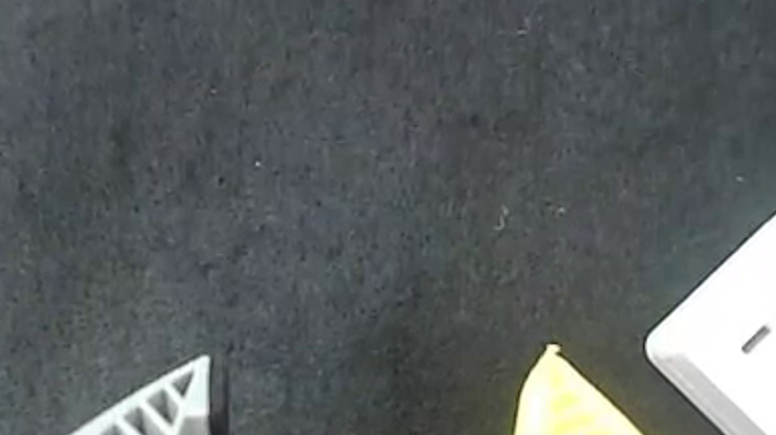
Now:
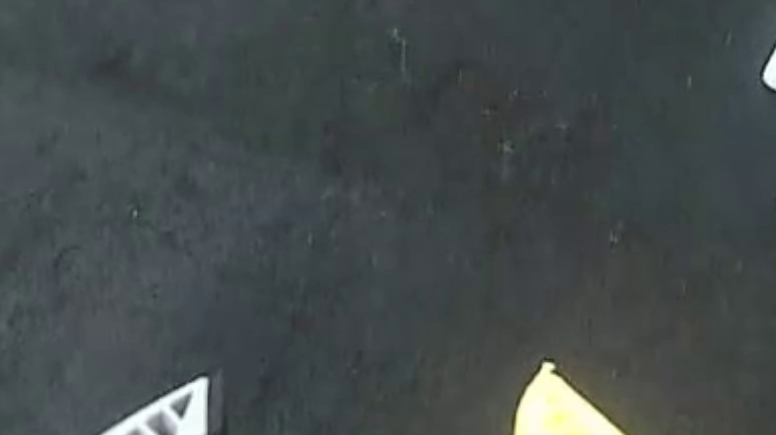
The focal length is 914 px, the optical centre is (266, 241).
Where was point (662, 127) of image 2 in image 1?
out of view
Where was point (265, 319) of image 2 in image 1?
[100, 67]
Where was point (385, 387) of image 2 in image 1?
[255, 96]
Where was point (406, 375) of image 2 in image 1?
[274, 75]
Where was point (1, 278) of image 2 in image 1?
out of view
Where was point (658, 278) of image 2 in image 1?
out of view
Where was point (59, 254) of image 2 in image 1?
out of view
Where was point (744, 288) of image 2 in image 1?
out of view
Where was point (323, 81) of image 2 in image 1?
out of view
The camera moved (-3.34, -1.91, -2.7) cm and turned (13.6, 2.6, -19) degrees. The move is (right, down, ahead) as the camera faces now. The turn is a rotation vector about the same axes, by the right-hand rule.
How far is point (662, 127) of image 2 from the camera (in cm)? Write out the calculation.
Match in image 1: out of view, so can't triangulate
Estimated depth ≈ 23.0 cm
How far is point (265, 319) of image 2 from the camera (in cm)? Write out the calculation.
Match in image 1: (100, 67)
Lens distortion: small
With the camera's turn undone = (100, 67) rotated by (-13.6, -2.6, 19) degrees = (91, 231)
Shift in x = 91 − 265 = -174 px
Pixels from centre = 91 − 266 = -175 px
Depth = (focal length × move right − pixels from centre × move ahead) / shift = (914 × (-3.34) − (-175) × (-2.7)) / (-174) = (-3052.76 − 472.5) / (-174) = -3525.26 / (-174) = 20.3 cm
